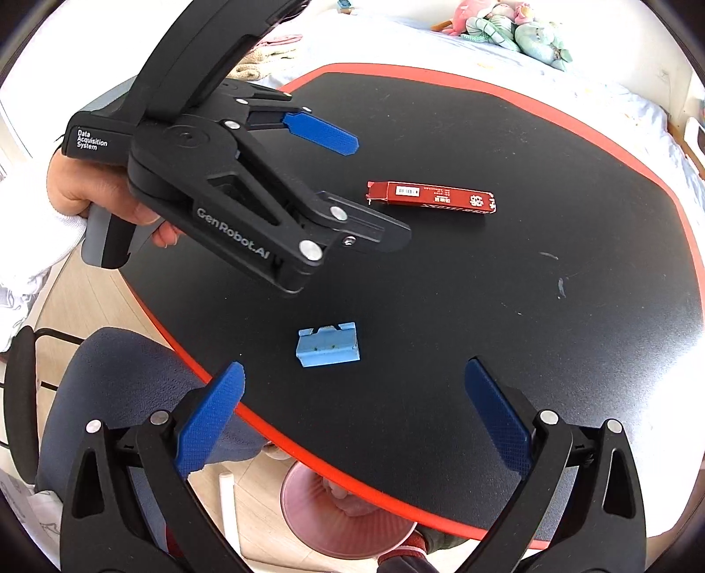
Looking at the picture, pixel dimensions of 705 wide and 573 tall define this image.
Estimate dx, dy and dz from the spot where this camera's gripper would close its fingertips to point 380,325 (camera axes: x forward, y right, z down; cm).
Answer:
(2.2, 1.5, -1.4)

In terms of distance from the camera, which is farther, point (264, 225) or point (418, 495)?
point (418, 495)

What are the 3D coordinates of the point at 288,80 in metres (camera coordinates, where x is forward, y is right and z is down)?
(0.502, -0.152, -0.493)

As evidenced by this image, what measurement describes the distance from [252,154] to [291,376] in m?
0.11

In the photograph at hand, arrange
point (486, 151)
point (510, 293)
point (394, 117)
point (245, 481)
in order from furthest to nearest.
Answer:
1. point (245, 481)
2. point (394, 117)
3. point (486, 151)
4. point (510, 293)

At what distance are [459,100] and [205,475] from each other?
93.0 centimetres

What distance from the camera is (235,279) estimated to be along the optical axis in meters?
0.18

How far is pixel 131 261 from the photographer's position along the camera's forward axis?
0.21m

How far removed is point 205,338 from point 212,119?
0.14 m

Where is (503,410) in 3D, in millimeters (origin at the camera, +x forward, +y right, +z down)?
(75, 51, 42)

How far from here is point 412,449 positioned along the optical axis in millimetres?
117

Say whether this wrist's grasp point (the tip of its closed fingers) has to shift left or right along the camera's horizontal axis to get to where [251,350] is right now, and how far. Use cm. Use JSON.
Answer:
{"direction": "left", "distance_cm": 6.2}

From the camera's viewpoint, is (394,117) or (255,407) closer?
(255,407)

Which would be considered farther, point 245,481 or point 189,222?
point 245,481

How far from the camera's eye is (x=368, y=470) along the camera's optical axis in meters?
0.11

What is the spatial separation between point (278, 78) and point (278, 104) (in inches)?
22.94

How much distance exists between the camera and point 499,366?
0.13m

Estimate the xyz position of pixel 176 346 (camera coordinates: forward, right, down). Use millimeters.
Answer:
(161, -125, 43)

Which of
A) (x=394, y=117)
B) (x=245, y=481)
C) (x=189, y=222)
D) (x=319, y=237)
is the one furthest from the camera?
(x=245, y=481)

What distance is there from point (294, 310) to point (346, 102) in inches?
11.04

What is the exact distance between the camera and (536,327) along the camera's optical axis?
0.447 feet

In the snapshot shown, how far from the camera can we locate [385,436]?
122 mm

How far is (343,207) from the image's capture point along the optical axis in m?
0.10

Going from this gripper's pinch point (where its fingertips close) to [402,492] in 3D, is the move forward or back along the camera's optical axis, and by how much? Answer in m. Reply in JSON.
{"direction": "back", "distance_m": 0.023}

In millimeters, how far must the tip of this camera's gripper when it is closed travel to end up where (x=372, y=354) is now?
18

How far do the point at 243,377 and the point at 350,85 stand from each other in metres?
0.40

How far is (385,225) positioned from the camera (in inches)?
4.56
